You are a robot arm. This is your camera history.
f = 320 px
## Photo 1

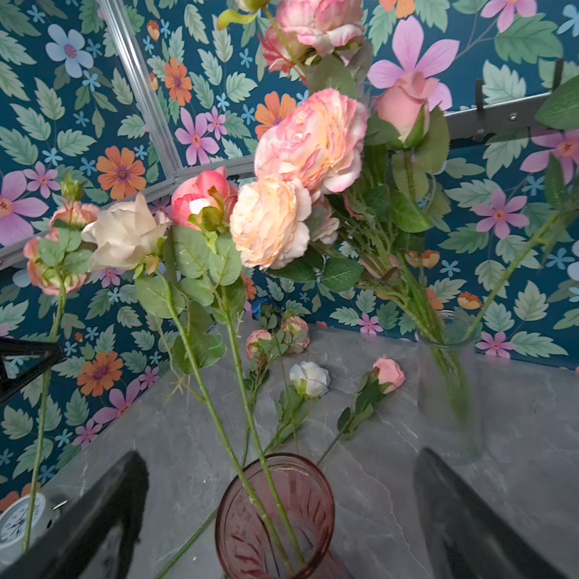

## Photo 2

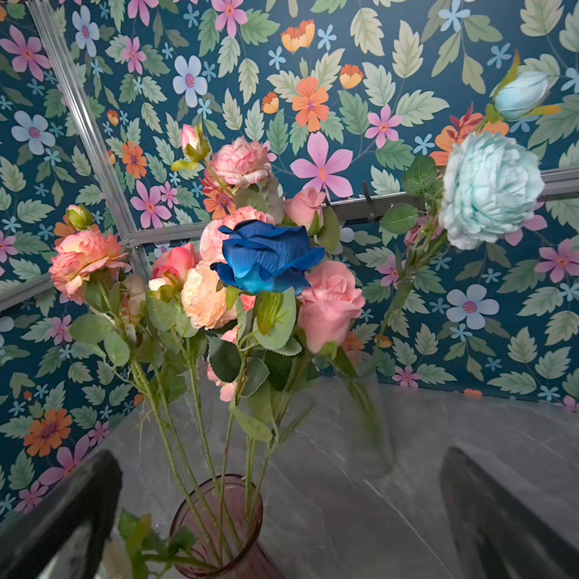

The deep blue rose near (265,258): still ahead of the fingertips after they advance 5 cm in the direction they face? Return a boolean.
true
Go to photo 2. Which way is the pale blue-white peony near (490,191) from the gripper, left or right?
right
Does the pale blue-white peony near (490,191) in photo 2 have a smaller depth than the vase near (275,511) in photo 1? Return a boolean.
true
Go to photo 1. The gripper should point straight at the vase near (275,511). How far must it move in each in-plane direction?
right: 0.4 cm / down: 21.0 cm
